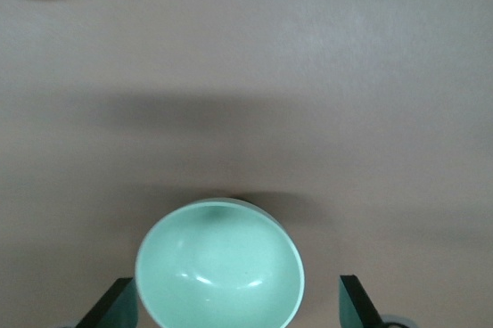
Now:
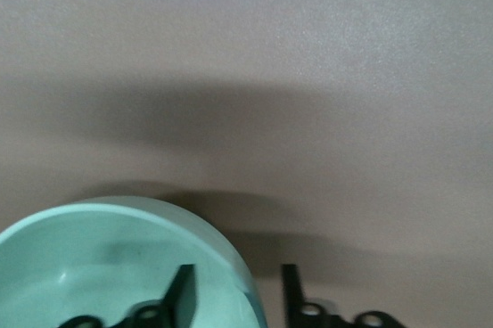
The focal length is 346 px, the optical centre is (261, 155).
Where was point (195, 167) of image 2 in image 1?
[252, 181]
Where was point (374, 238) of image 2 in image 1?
[359, 216]
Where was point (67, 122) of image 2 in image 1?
[175, 159]
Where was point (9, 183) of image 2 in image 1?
[138, 197]
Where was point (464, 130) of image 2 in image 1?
[405, 151]
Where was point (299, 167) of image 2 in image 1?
[312, 177]
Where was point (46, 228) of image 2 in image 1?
[175, 221]
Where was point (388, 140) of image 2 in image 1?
[363, 159]
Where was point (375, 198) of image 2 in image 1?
[358, 192]
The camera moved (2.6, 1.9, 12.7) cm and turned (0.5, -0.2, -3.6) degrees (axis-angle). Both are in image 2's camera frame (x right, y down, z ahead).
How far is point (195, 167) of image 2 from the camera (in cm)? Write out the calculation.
Match in image 1: (252, 181)
Lens distortion: small
Corrected for the turn = (252, 181) rotated by (-0.5, 0.2, 3.6) degrees = (251, 183)
Parallax in x = 251 − 195 = 56 px
Pixels from centre = 251 − 261 = -10 px
Depth = (focal length × move right − pixels from centre × move ahead) / parallax = (346 × 2.6 − (-10) × 12.7) / 56 = (899.6 − (-127)) / 56 = 1026.6 / 56 = 18.3 cm
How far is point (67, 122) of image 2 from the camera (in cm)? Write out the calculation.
Match in image 1: (175, 159)
Lens distortion: small
Corrected for the turn = (175, 159) rotated by (-0.5, 0.2, 3.6) degrees = (176, 157)
Parallax in x = 176 − 67 = 109 px
Pixels from centre = 176 − 261 = -85 px
Depth = (focal length × move right − pixels from centre × move ahead) / parallax = (346 × 2.6 − (-85) × 12.7) / 109 = (899.6 − (-1079.5)) / 109 = 1979.1 / 109 = 18.2 cm
